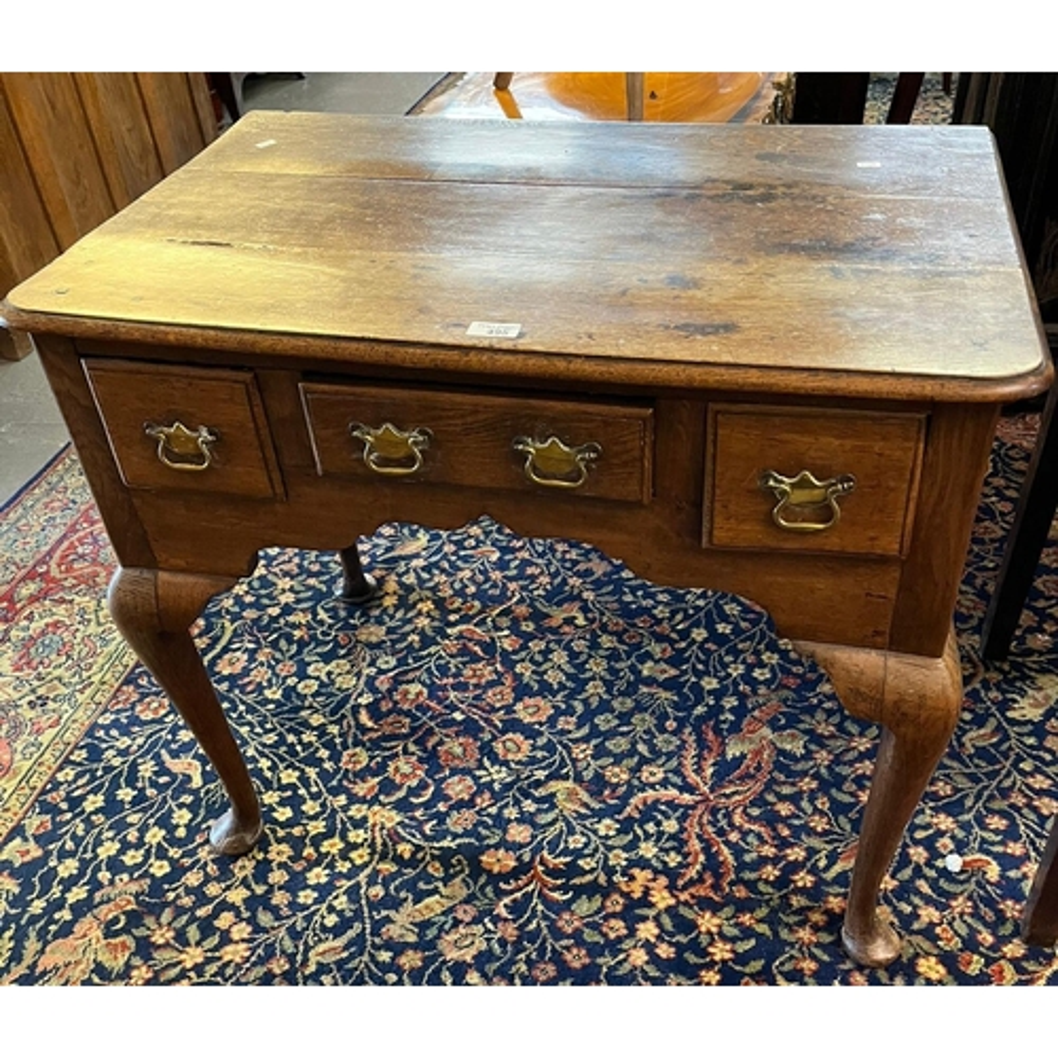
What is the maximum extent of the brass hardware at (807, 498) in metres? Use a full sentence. Judging from the image, the brass hardware at (807, 498) is about 0.08 m long.
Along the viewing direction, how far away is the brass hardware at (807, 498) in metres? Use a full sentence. Relative to the camera, the brass hardware at (807, 498) sits at a depth of 1.47 m.
